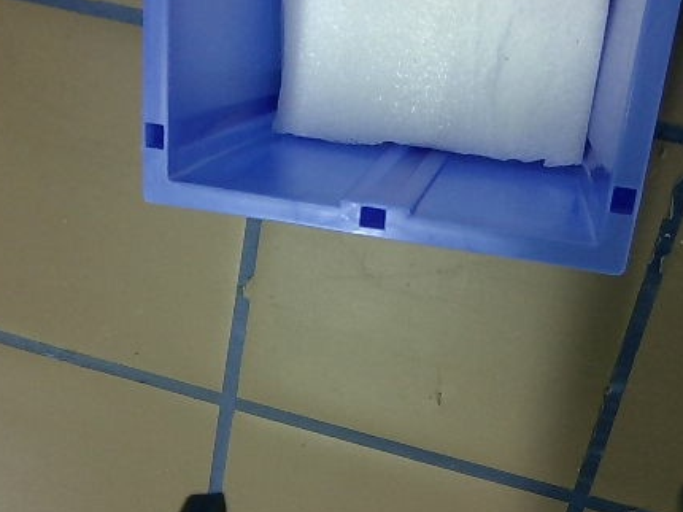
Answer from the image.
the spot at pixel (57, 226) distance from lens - 498 mm.
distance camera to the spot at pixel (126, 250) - 492 mm.
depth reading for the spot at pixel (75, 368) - 533 mm.
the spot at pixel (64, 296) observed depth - 515 mm.
